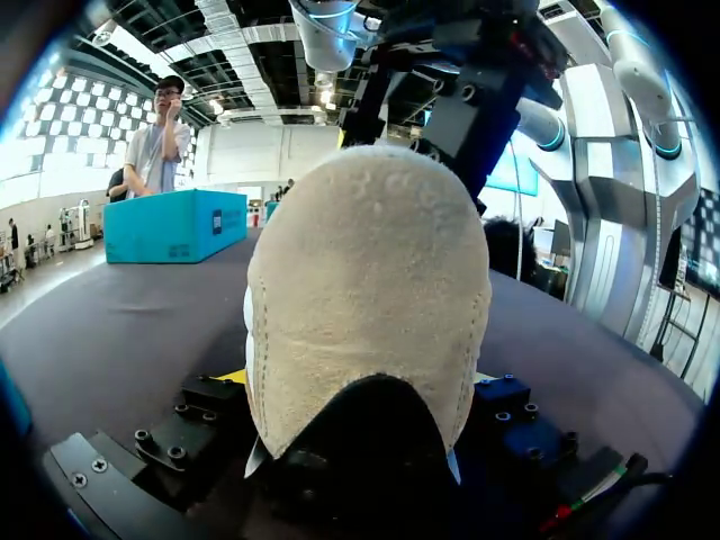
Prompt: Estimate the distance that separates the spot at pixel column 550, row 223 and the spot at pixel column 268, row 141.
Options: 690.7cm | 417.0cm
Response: 690.7cm

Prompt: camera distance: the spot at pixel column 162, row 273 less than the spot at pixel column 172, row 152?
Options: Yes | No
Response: Yes

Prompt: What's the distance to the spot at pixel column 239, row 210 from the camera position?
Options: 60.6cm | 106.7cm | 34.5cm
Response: 60.6cm

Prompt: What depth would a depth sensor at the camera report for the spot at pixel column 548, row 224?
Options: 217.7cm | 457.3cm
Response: 217.7cm

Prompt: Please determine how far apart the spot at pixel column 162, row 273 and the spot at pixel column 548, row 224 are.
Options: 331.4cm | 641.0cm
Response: 331.4cm

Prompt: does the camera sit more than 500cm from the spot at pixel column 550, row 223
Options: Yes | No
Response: No

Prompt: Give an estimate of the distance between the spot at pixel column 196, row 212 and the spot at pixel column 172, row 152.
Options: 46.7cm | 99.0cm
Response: 99.0cm

